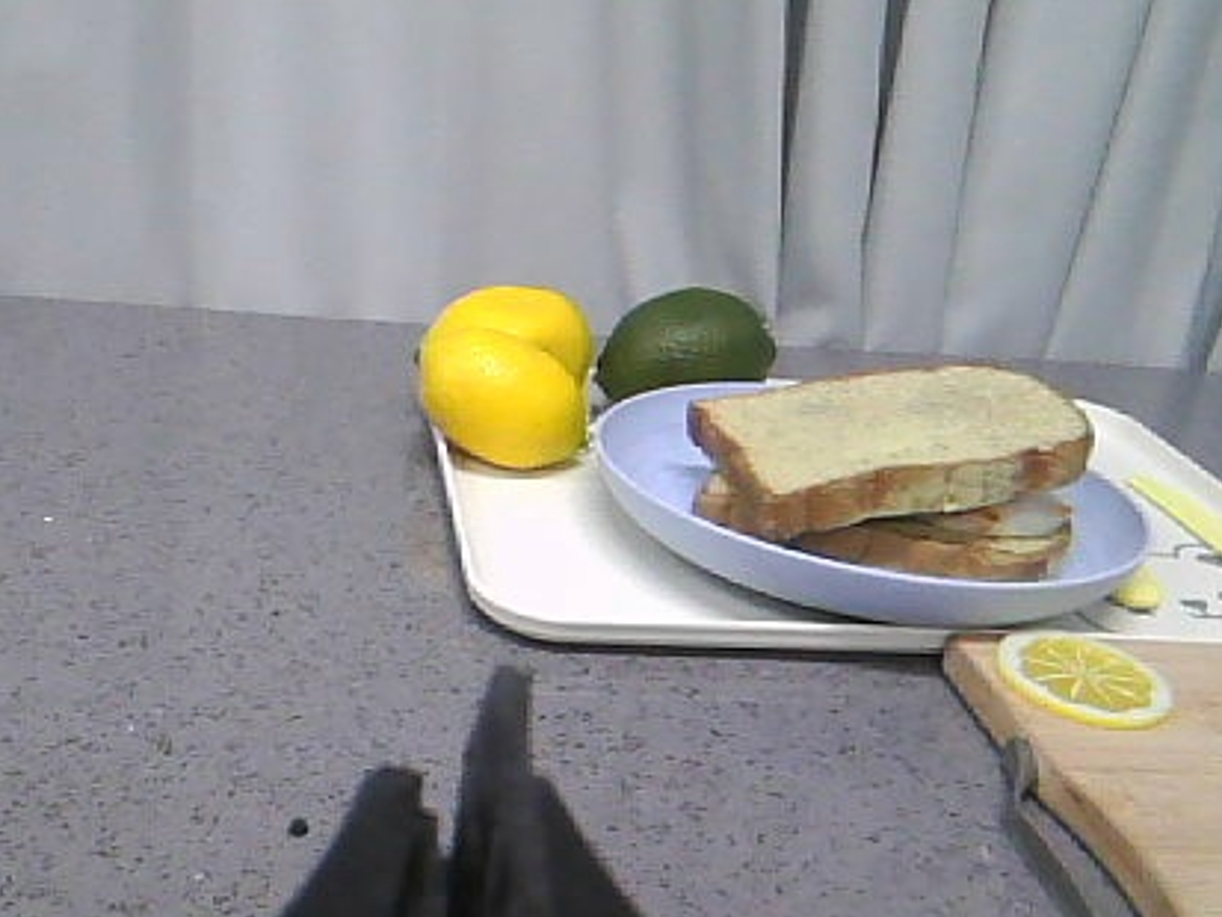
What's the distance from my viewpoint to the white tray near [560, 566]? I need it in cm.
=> 57.3 centimeters.
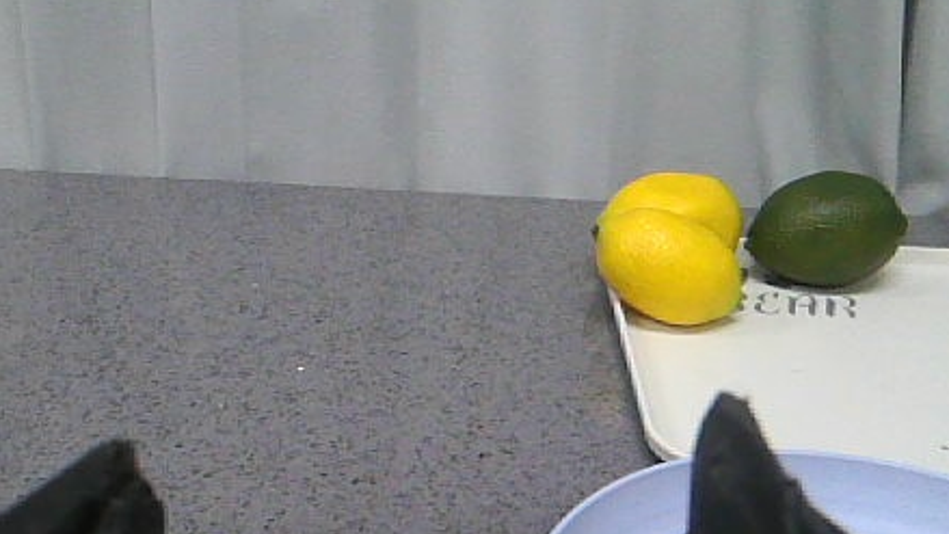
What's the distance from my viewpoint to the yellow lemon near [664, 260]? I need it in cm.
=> 54.4 centimeters.
